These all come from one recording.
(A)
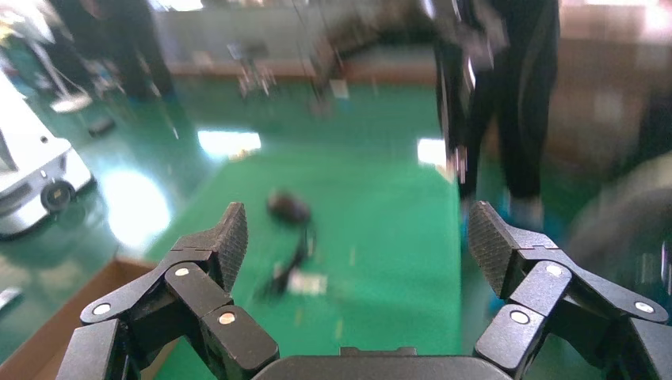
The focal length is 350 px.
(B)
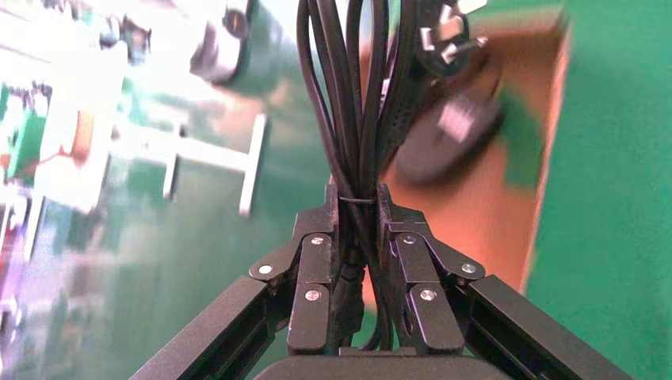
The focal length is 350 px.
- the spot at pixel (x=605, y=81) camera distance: 27.2 cm
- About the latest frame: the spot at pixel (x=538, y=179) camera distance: 29.1 cm
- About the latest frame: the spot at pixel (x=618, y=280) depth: 25.3 cm
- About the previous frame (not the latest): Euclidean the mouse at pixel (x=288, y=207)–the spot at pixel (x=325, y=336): 27.9 cm
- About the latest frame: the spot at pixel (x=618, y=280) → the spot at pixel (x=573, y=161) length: 9.6 cm
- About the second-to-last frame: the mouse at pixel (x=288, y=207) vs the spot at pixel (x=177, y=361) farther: The mouse at pixel (x=288, y=207)
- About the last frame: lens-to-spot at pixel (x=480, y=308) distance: 9.6 cm
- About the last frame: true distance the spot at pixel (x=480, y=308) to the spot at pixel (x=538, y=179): 23.9 cm
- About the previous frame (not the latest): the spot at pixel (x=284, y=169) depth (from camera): 83.3 cm
